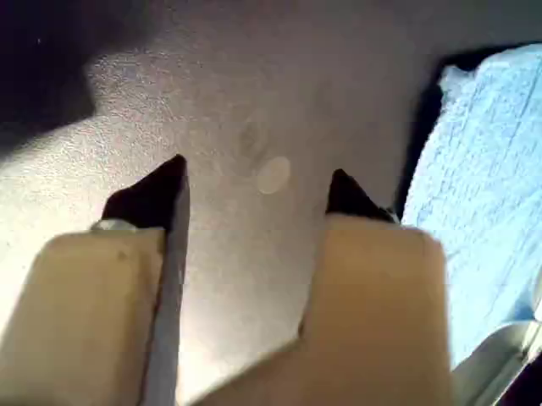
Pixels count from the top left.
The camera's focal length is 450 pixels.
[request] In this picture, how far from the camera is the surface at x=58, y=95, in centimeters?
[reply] 7.7 cm
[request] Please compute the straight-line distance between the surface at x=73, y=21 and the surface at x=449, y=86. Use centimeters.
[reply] 12.0 cm
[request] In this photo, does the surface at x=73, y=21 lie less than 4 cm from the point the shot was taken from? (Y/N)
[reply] N
